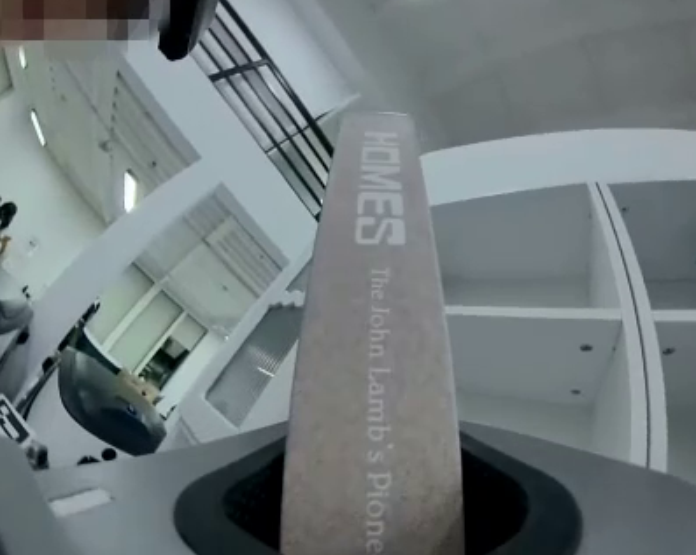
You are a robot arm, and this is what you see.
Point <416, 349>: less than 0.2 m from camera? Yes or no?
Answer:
yes
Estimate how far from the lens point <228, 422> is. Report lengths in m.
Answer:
0.38 m
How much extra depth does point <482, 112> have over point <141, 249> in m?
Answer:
1.94 m
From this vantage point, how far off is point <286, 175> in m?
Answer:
2.40 m
